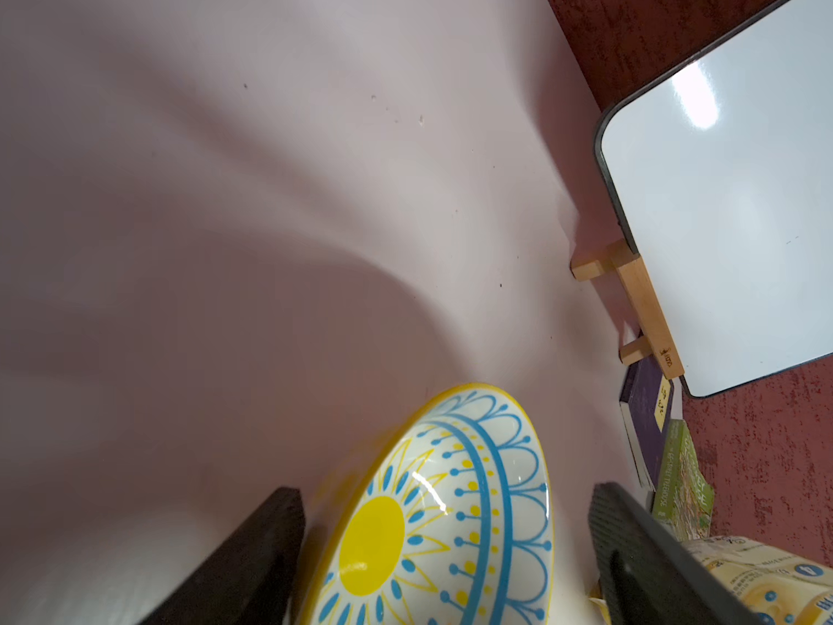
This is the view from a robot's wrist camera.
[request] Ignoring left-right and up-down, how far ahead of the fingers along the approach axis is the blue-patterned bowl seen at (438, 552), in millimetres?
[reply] 31 millimeters
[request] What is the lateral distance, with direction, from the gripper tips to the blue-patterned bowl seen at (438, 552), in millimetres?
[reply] 4 millimeters to the left
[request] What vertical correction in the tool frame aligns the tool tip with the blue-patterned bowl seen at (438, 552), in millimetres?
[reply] 75 millimeters down
